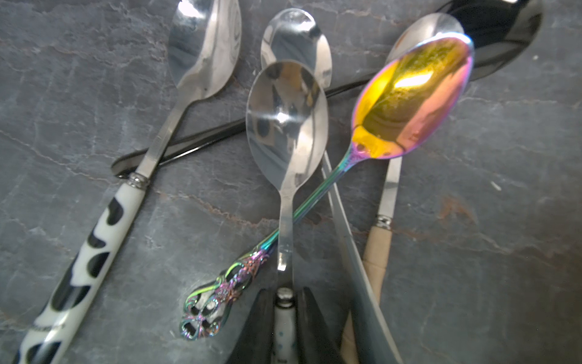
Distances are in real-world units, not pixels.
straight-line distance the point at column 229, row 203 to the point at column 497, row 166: 5.5 in
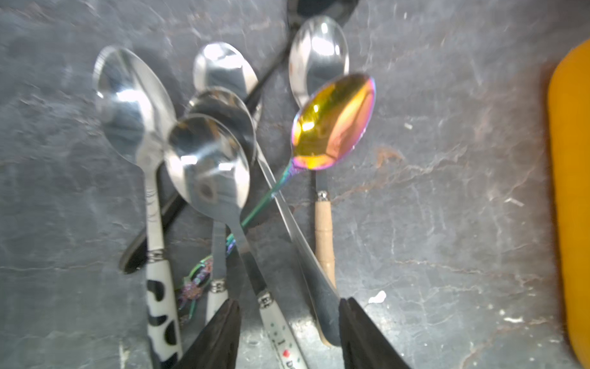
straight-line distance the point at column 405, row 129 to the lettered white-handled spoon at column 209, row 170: 5.0 in
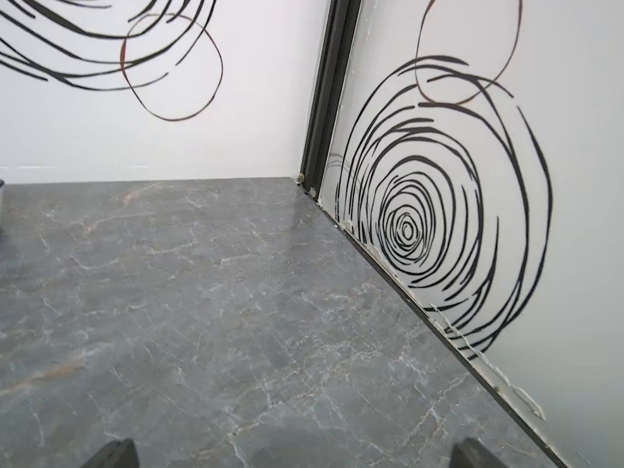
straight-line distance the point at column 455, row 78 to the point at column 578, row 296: 8.5 in
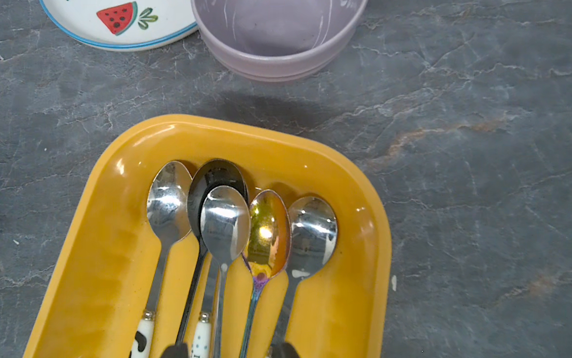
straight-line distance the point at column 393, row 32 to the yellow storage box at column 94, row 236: 10.3 in
